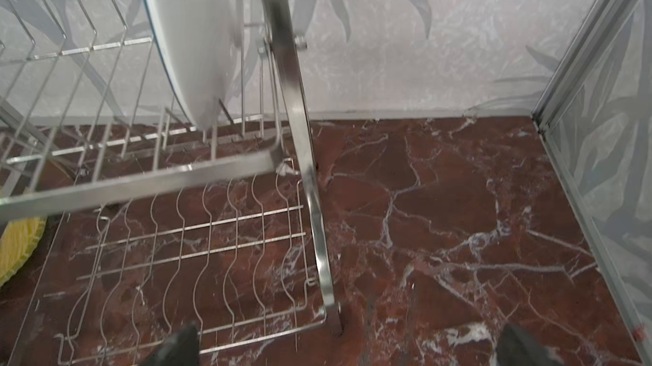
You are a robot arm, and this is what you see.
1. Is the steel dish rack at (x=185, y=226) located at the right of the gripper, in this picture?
No.
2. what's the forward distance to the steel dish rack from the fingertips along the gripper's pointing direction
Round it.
32cm.
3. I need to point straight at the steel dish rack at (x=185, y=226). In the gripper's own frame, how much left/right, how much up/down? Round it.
Left 23cm, then down 21cm.
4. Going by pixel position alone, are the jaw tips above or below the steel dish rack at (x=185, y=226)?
Below.
